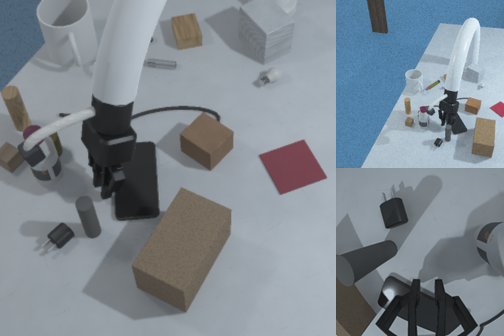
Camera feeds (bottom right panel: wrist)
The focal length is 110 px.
[request] Compared with the jaws, is the plug at (393, 211) on the left or the right?
[reply] Left.
[request] Still short of the plug at (393, 211) after the jaws advance 30 millimeters straight ahead?
[reply] nope
[request] For the plug at (393, 211), give the up-or-down offset from the gripper's boresight in the wrist image. Report lengths in millimeters.
[reply] Roughly 88 millimeters up.
